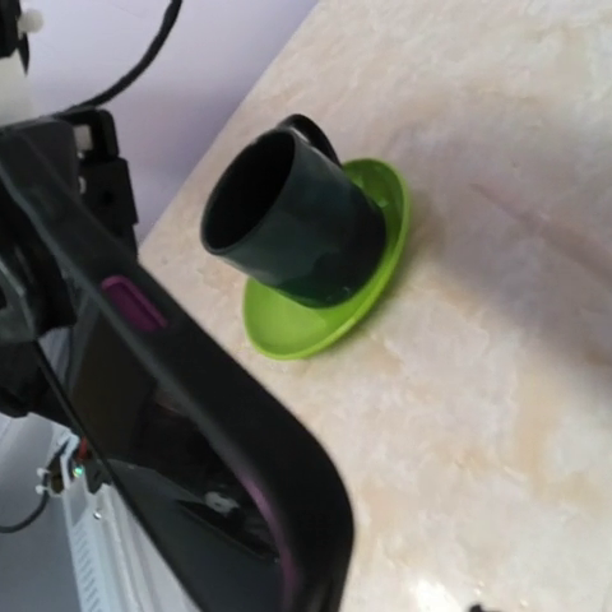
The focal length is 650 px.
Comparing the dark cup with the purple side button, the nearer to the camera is the purple side button.
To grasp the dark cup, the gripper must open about 11.6 cm.
